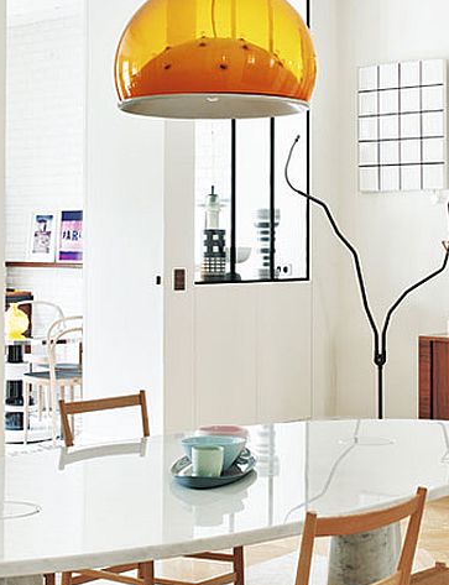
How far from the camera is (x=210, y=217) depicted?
7.03 m

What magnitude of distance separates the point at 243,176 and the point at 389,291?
1.11 metres

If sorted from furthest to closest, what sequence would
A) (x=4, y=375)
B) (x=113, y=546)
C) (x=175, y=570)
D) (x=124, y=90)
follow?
1. (x=4, y=375)
2. (x=175, y=570)
3. (x=124, y=90)
4. (x=113, y=546)

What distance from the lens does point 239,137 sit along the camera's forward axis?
7.20 m

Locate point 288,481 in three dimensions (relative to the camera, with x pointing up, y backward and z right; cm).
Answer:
(-45, -303, 15)

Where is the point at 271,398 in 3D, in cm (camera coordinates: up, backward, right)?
(-61, -721, 27)

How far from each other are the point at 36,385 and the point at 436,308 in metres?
2.55

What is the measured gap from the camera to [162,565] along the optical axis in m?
4.84

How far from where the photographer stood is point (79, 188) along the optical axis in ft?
29.9

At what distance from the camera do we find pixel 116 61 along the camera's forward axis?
3.17m

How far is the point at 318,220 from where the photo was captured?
757cm

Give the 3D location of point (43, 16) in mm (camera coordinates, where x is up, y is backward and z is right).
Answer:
(2050, -9281, -1342)

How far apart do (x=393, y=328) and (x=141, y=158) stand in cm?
188

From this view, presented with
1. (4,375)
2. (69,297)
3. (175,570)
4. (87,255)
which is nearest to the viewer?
(175,570)

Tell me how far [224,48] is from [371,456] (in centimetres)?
114

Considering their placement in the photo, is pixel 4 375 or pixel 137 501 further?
pixel 4 375

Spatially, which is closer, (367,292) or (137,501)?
(137,501)

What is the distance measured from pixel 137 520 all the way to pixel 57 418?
5.60 m

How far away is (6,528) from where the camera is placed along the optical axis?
2.54m

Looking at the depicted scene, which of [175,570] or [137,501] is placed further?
[175,570]

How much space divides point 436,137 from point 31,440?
313cm

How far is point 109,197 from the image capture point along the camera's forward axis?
6.83 meters

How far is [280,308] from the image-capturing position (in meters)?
7.29
